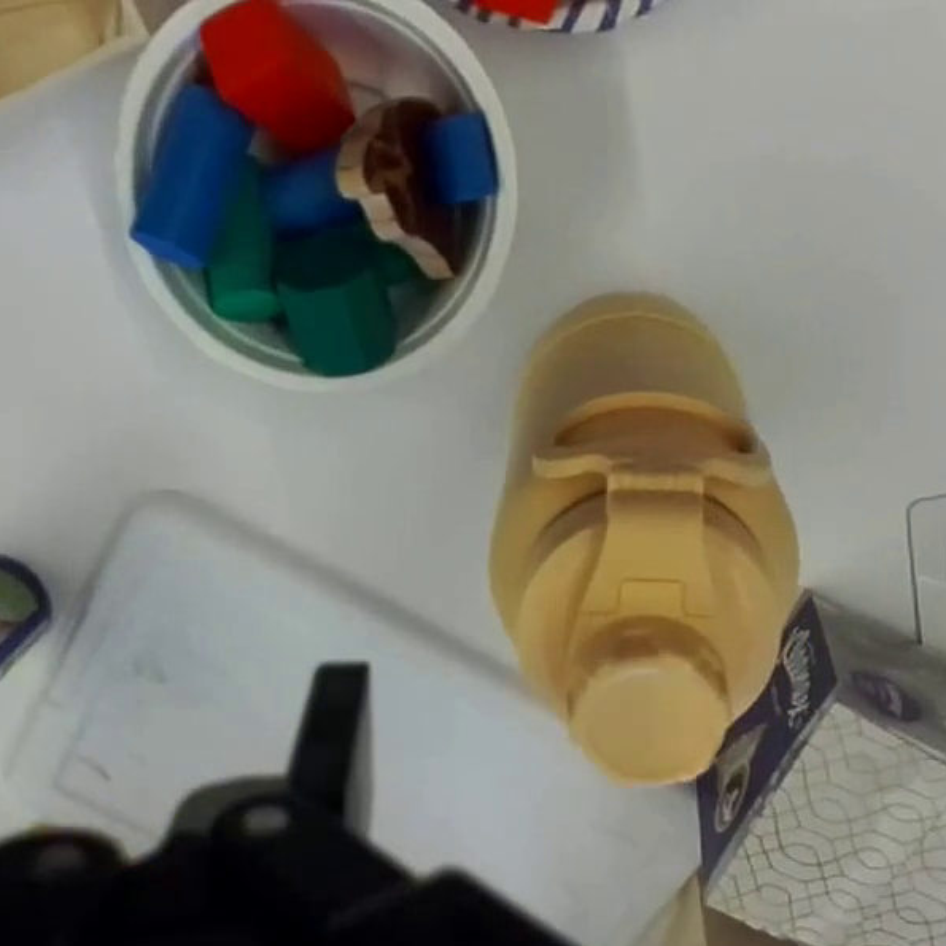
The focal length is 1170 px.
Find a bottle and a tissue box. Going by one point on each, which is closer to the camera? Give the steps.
Bottle: at (643, 541), depth ≈ 27.2 cm
Tissue box: at (892, 827), depth ≈ 45.4 cm
Compare the depths: 27.2 < 45.4
Answer: bottle
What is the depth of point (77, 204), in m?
0.50
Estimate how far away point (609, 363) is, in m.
0.39
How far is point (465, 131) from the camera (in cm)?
41.4
